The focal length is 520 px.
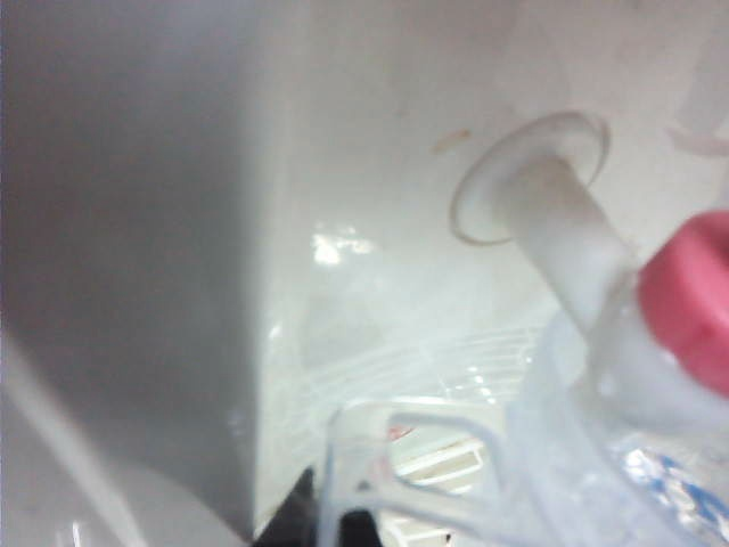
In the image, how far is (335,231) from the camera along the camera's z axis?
0.092 meters

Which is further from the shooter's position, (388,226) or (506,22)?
(388,226)

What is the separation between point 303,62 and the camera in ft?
0.224

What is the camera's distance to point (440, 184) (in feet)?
0.308

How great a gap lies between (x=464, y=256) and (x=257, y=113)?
0.059 meters

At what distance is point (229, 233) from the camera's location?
0.270 ft

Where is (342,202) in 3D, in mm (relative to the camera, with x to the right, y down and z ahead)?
(-5, -12, 88)

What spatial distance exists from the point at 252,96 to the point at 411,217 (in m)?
0.039

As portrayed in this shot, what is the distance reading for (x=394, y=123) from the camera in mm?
81

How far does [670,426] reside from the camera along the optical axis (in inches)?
2.79

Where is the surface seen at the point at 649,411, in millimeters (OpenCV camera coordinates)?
(38, 19, 71)

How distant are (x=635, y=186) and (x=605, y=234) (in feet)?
0.138

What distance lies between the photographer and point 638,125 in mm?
103

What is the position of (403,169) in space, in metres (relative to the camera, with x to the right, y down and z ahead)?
(0.005, -0.018, 0.088)

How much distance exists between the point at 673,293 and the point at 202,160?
0.211 feet

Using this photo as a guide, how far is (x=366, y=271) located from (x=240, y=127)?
0.041 m

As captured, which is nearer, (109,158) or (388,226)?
(109,158)

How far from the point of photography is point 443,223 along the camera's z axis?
10.2 cm

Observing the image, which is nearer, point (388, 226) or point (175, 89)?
point (175, 89)

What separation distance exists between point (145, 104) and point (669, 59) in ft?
0.289

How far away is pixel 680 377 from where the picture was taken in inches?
2.54
